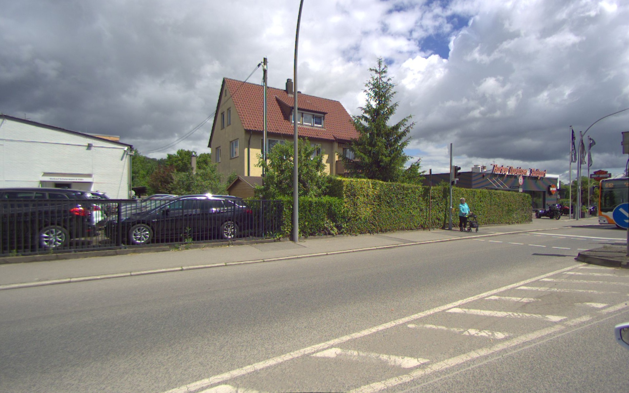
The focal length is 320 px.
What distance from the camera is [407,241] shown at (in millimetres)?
11619

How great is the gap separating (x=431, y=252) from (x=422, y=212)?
6518 mm

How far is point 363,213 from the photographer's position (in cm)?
1325

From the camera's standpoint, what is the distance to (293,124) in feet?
36.4

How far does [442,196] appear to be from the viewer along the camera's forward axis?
16.5 meters

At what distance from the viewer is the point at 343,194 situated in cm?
1258

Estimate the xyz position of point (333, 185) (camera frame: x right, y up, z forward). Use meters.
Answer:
(0.67, 0.50, 12.81)

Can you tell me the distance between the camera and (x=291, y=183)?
1121cm

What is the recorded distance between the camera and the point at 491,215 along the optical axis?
19.5 meters

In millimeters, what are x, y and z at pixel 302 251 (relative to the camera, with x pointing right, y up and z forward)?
(-424, -1458, 9290)

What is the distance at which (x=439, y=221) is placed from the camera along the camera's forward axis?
16.4 meters

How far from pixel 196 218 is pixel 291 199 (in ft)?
10.3

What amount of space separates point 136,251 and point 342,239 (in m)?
6.42

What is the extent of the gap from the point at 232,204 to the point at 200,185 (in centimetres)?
1153

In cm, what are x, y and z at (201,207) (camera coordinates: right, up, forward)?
(-344, -24, 966)

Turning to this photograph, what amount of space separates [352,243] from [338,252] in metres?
1.60

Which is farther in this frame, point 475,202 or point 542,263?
point 475,202

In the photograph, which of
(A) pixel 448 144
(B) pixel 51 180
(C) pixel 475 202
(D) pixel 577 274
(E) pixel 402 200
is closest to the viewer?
(D) pixel 577 274

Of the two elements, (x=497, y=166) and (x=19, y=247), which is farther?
(x=497, y=166)

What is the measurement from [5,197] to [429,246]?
1128 cm

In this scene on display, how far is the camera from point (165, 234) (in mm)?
9989

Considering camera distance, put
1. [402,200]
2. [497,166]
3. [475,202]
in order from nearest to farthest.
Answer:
[402,200]
[475,202]
[497,166]

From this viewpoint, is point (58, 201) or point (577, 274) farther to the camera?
point (58, 201)
